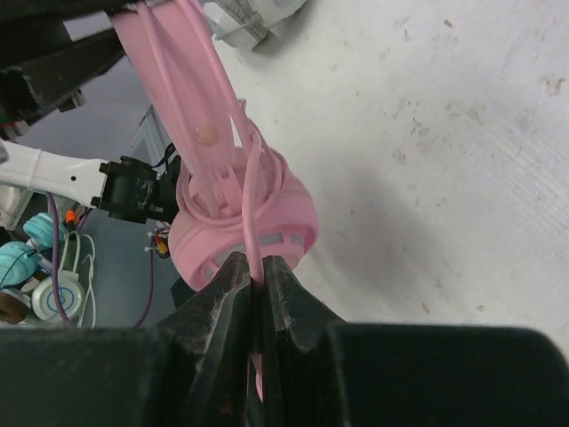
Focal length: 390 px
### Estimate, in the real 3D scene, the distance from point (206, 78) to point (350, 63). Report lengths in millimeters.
Roughly 312 millimeters in a straight line.

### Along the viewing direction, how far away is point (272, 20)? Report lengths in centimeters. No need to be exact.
The depth is 51 centimeters.

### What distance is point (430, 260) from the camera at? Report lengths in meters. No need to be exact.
Maybe 0.35 meters.

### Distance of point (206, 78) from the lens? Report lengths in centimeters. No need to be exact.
The camera is 20 centimeters from point (206, 78).

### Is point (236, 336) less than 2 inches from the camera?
No.

